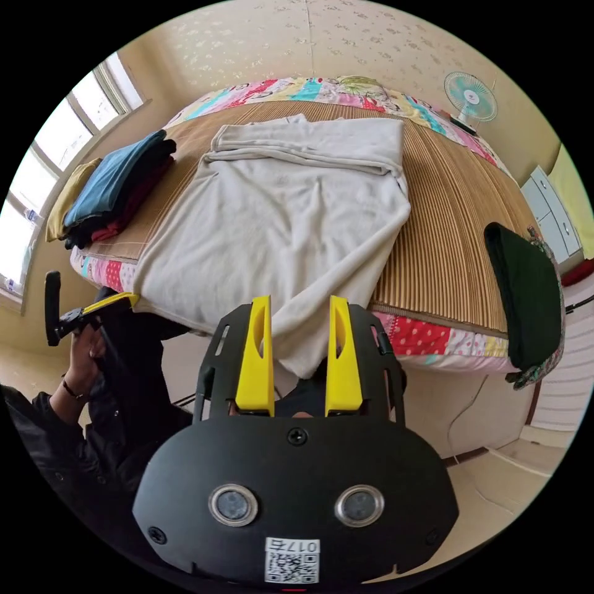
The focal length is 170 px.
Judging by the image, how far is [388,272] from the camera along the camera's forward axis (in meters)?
0.247

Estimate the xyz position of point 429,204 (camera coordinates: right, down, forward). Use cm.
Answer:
(29.6, -21.9, 28.2)

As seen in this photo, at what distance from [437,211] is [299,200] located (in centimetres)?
30.7

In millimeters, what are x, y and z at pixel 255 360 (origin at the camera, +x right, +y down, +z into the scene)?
(-19, 26, 75)

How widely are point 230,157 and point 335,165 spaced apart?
9.83 inches

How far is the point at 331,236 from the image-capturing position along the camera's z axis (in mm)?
259

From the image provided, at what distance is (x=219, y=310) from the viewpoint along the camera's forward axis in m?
0.256

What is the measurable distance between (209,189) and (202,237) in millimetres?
132

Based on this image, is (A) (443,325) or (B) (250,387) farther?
(A) (443,325)

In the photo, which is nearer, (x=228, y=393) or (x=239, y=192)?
(x=228, y=393)

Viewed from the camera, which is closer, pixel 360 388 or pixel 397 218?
pixel 360 388

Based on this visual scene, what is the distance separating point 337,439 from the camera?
0.044 metres

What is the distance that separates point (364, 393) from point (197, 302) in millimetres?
277

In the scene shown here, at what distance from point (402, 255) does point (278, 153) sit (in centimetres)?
33.2

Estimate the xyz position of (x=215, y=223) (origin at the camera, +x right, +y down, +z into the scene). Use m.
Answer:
(-0.148, -0.145, 0.279)

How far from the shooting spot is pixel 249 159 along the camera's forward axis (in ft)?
1.044

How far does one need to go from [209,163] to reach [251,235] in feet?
0.982

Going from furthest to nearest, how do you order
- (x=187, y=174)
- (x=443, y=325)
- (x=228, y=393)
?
1. (x=187, y=174)
2. (x=443, y=325)
3. (x=228, y=393)

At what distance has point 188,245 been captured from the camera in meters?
0.271

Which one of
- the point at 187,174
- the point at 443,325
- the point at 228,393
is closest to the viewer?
the point at 228,393

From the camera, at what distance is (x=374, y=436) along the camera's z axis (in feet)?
0.141

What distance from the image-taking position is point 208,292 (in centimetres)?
25.5

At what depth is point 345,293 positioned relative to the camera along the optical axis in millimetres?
237
